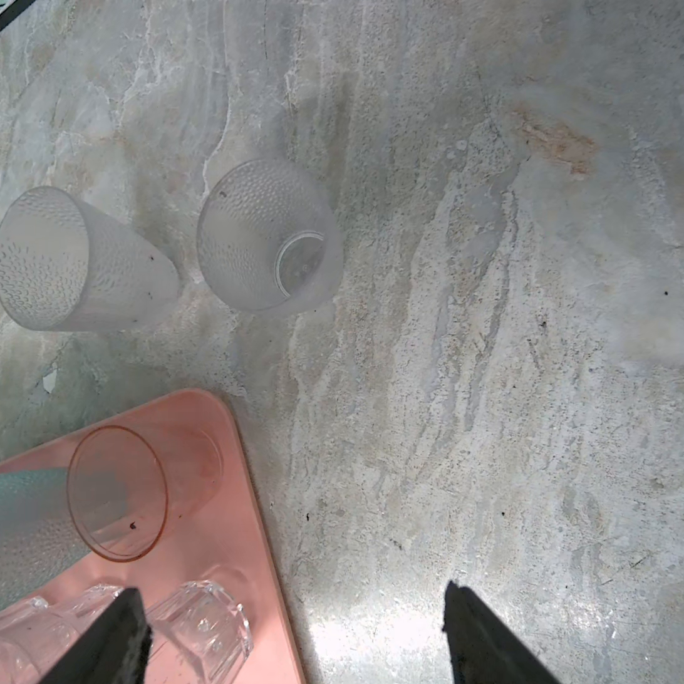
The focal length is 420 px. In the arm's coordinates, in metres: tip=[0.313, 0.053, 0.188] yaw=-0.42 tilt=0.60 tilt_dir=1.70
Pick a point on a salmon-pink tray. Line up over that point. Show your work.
Salmon-pink tray: pixel (210, 544)
Where the gripper would land: (386, 468)
Offset right in the image ≈ -0.126 m
Offset up in the image ≈ -0.059 m
Image right, in the arm's axes = (cos(yaw), sin(yaw)) = (cos(-0.42), sin(-0.42)) = (0.913, -0.408)
Image up, in the arm's axes = (-sin(yaw), cos(yaw)) = (0.408, 0.913)
Move = offset right · image right + offset up · image up = -0.126 · (0.913, -0.408) + (-0.059) · (0.408, 0.913) = (-0.139, -0.002) m
Target = tip + move = (0.313, 0.053) + (-0.139, -0.002) = (0.174, 0.051) m
Distance to move = √((-0.139)² + (-0.002)²) = 0.139 m
Lined up to begin with (within 0.02 m)? 0.139 ≥ 0.02, so no
